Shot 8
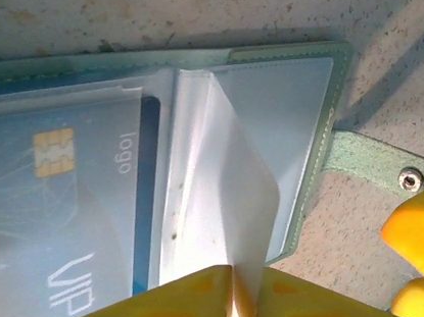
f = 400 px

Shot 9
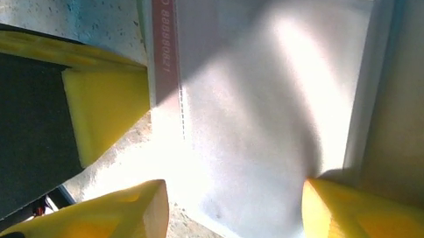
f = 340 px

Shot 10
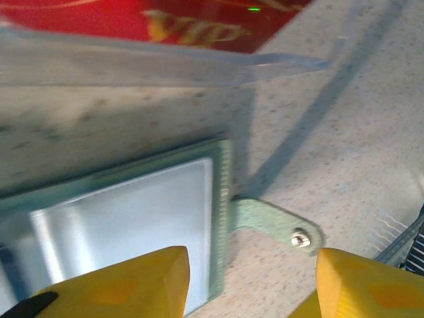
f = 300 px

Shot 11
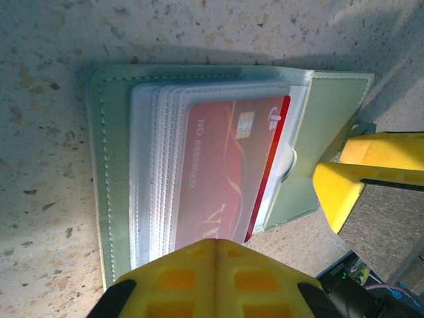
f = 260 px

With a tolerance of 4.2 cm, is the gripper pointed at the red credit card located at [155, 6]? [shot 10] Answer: No.
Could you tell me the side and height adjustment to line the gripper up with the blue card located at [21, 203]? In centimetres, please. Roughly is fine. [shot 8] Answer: Left: 5 cm, up: 2 cm.
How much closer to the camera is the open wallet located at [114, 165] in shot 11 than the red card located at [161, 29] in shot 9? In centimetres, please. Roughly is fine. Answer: 2 cm.
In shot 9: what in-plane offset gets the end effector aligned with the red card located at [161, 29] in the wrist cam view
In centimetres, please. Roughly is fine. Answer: Left: 2 cm, up: 4 cm.
